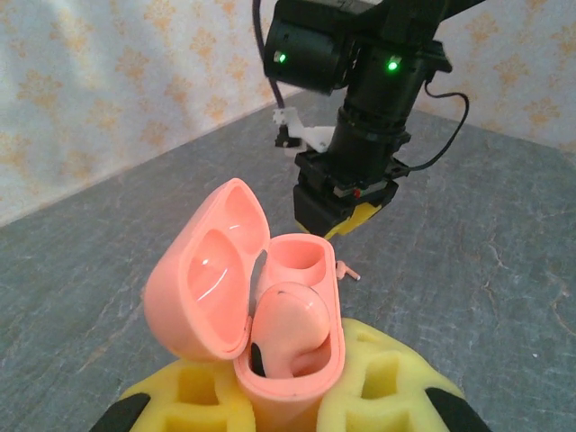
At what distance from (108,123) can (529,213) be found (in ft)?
2.152

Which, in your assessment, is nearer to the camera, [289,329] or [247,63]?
[289,329]

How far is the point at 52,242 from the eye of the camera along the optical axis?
489 millimetres

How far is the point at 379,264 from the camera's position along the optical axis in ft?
1.404

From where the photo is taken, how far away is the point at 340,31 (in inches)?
10.28

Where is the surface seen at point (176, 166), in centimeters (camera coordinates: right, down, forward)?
(-18.9, -8.8, 62.5)

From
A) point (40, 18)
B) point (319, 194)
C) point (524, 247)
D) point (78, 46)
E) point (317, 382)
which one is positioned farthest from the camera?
point (78, 46)

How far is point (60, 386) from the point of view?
1.087ft

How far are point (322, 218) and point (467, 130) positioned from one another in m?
0.493

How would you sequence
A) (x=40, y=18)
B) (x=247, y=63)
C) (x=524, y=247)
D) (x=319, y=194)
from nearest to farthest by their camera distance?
(x=319, y=194) → (x=524, y=247) → (x=40, y=18) → (x=247, y=63)

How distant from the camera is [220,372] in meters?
0.068

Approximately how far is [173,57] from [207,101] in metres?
0.109

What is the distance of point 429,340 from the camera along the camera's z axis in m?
0.348

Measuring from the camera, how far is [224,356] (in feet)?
0.197

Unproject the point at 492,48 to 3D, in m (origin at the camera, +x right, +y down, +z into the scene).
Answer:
(0.385, -0.311, 0.645)

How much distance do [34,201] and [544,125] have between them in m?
0.891

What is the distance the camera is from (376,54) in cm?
26.1

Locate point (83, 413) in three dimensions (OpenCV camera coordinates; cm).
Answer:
(-17.8, 17.5, 31.2)

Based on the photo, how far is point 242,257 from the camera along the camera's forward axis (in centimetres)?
8.3

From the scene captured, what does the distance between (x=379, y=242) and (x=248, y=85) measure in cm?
48.6

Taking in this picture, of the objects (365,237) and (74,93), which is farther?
(74,93)

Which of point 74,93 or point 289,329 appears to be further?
point 74,93

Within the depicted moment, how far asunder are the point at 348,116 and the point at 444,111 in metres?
0.569
